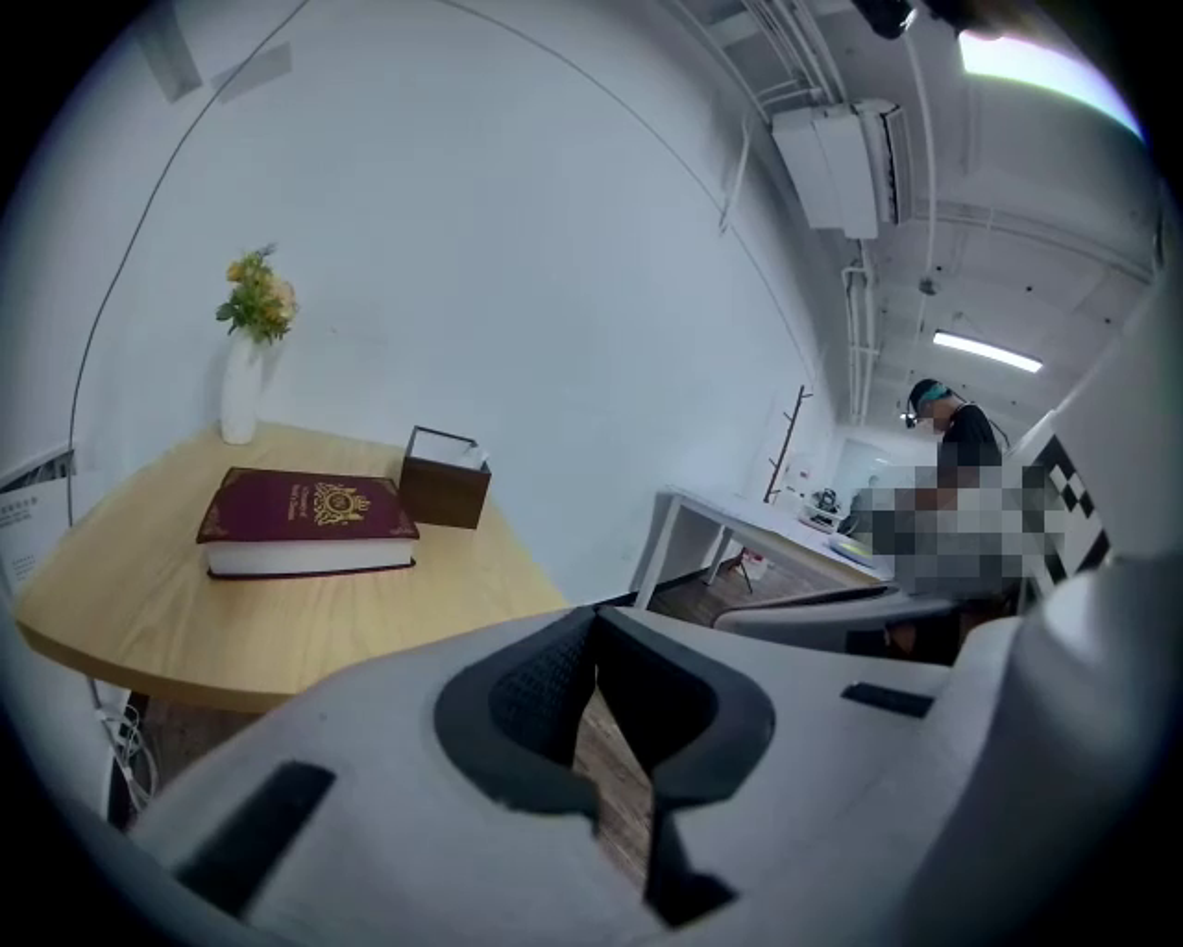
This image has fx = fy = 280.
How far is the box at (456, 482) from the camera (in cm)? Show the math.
Actual span ≈ 12.2 cm
Opposite edges: (402, 470), (487, 489)
Apparent span = √((487 − 402)² + (489 − 470)²) = 87 px
Distance = focal length × actual span / apparent span = 280 × 12.2 / 87 = 39.3 cm
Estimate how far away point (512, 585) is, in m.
0.327
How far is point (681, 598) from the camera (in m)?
1.671
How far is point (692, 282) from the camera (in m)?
1.014
